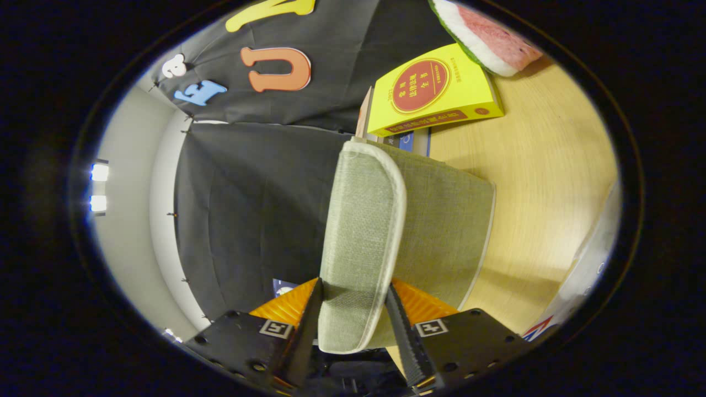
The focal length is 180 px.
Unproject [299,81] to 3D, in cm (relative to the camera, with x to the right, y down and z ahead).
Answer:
(-22.3, -53.3, 49.0)

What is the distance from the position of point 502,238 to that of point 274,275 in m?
1.12

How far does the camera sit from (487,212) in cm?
18.3

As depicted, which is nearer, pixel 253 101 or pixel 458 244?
pixel 458 244

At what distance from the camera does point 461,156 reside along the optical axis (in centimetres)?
27.0

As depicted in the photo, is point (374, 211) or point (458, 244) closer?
point (374, 211)

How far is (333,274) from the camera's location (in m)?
0.12

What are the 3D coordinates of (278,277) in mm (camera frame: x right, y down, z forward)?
(-484, 521, 916)

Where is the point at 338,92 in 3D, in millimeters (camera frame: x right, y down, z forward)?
(-75, -495, 564)

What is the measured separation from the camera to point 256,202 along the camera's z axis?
0.86 metres

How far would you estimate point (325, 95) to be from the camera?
58.4 centimetres

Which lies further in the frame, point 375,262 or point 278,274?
point 278,274

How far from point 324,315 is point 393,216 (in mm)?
110

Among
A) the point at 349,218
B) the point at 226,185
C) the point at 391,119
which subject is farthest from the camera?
the point at 226,185

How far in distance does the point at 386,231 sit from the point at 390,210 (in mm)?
16

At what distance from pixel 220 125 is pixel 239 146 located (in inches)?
10.80

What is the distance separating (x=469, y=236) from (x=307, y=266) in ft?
3.15

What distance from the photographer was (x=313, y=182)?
0.90 m

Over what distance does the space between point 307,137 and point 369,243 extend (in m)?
0.91

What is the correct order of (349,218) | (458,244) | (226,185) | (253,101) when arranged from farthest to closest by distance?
1. (226,185)
2. (253,101)
3. (458,244)
4. (349,218)

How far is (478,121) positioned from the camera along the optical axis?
0.724ft

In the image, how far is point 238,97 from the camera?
55.9 centimetres

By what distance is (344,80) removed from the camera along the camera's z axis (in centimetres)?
48.2
